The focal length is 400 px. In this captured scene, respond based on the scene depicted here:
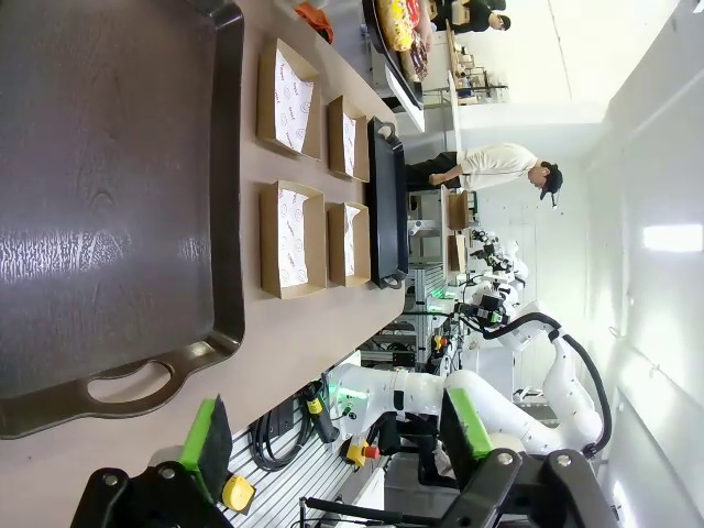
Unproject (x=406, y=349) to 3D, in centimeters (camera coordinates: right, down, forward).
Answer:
(40.6, 50.7, 257.2)

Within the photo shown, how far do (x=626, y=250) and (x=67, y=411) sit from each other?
3859 millimetres

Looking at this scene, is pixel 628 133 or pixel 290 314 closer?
pixel 290 314

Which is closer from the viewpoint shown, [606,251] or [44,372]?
[44,372]

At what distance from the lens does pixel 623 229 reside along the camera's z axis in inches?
118.67

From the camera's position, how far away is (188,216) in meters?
0.360

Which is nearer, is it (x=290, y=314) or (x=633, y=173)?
(x=290, y=314)

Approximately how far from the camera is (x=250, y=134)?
1.533 ft

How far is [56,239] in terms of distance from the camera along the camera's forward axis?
0.228 m

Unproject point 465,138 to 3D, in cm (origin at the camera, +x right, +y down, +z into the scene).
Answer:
(129.3, -143.2, 396.9)

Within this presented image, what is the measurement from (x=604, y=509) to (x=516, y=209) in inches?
185.14

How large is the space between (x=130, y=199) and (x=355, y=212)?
0.529 m

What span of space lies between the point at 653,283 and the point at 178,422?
324.7 centimetres

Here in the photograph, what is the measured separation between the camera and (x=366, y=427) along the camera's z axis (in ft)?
3.515

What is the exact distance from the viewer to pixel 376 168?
879 millimetres

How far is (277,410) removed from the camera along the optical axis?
2.477 ft

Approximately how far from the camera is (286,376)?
53.7 cm

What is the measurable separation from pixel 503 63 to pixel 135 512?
175.16 inches

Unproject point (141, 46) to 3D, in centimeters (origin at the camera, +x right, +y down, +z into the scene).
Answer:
(-18.4, -20.4, 28.8)

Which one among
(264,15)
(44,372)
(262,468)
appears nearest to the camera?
(44,372)

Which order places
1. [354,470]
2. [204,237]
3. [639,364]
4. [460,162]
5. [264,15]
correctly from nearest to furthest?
[204,237] → [264,15] → [354,470] → [460,162] → [639,364]

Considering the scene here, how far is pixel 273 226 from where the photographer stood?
48.3 centimetres

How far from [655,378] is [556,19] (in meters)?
3.508
